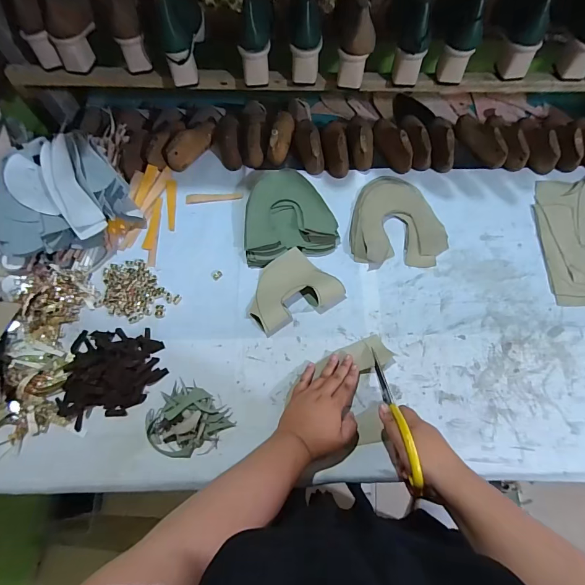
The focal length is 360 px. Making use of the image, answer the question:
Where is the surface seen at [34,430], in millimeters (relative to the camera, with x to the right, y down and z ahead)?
(-401, 215, 560)

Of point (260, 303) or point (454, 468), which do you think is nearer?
point (454, 468)

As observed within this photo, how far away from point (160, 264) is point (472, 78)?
0.69 meters

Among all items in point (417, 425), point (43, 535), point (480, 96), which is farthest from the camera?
point (43, 535)

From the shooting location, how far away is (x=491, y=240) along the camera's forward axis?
673 mm

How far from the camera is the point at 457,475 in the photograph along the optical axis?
0.42m

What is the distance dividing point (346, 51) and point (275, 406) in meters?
0.61

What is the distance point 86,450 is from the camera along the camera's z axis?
55.2 centimetres

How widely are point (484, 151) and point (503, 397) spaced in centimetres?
46.9

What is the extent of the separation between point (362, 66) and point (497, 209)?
1.210 ft

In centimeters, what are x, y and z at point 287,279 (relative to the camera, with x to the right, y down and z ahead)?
(-0.9, -2.4, 64.1)

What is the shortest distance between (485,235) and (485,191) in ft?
0.33

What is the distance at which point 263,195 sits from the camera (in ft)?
2.24

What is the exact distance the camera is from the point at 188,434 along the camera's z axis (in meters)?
0.54

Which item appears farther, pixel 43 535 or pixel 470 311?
pixel 43 535

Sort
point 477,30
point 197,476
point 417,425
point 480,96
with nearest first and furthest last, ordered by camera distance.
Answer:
point 417,425 → point 197,476 → point 477,30 → point 480,96

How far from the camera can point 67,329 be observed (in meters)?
0.63

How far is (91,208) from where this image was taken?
630 millimetres

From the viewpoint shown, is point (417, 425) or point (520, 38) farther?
point (520, 38)

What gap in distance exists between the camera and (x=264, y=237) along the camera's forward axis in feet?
2.16

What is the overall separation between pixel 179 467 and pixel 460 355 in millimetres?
477

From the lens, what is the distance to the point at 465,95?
39.00 inches

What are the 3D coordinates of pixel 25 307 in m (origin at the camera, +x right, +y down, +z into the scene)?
(-0.476, 0.026, 0.640)
